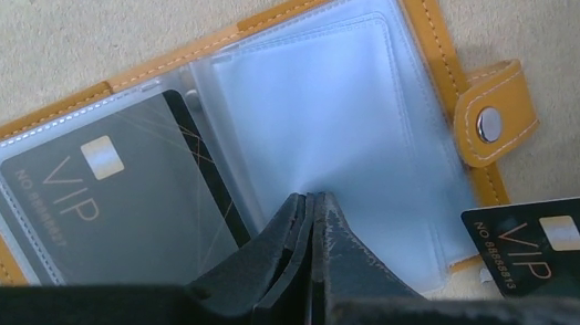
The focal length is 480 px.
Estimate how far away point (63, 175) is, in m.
0.146
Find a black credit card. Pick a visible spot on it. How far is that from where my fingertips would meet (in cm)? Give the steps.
Where the fingertips would meet: at (314, 204), depth ≈ 14.8 cm
Black credit card: at (127, 208), depth ≈ 14.8 cm
Ahead = object depth - fingertip depth = 14.8 - 14.8 = 0.0 cm
Right of the fingertips ≈ -5.8 cm
Down from the fingertips ≈ 0.1 cm
Distance = √(ahead² + right² + down²) = √(0.0² + (-5.8)² + 0.1²) = 5.8 cm
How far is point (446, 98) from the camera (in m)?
0.151
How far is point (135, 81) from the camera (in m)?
0.146
